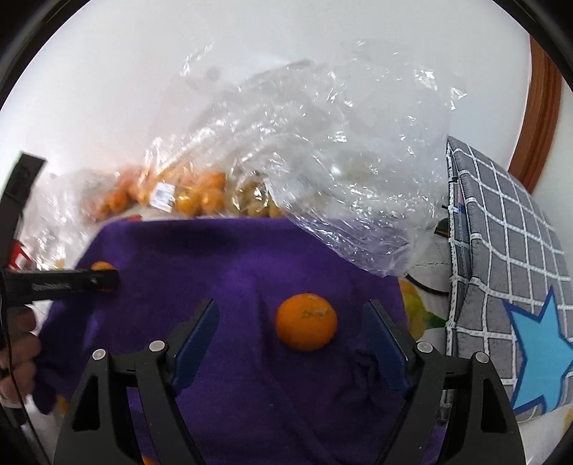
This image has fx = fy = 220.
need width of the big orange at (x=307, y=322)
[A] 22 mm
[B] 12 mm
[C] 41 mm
C
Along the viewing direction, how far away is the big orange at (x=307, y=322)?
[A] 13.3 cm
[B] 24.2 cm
A
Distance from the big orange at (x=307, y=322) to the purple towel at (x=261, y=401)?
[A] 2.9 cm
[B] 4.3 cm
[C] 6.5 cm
C
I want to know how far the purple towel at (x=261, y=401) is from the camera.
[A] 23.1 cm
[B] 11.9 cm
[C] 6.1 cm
B
